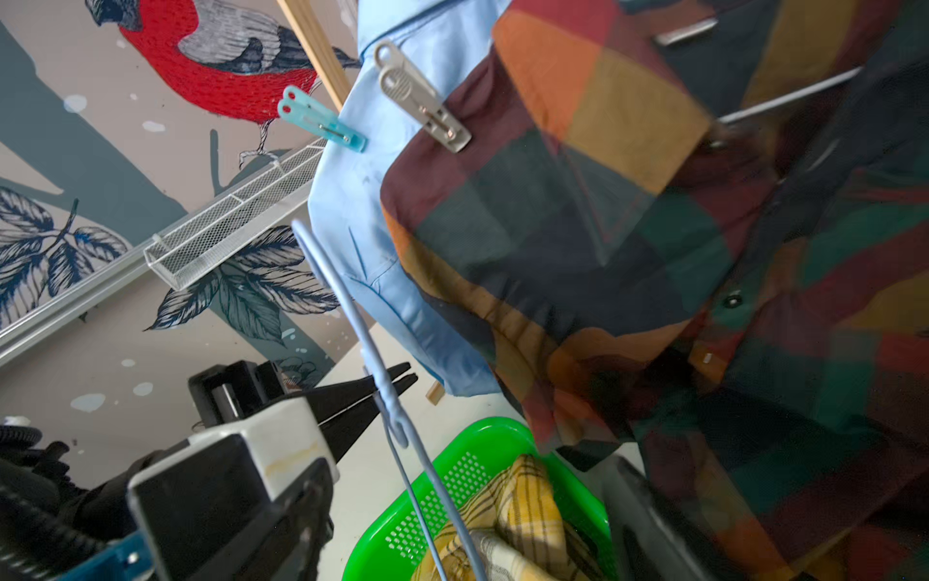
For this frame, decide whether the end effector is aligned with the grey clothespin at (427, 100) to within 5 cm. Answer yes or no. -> No
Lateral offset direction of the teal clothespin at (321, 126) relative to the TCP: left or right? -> left
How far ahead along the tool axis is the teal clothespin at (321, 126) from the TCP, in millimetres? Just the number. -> 180
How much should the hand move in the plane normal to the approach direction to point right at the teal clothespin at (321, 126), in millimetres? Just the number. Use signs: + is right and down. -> -101, -80
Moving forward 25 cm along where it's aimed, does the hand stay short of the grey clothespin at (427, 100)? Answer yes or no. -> No
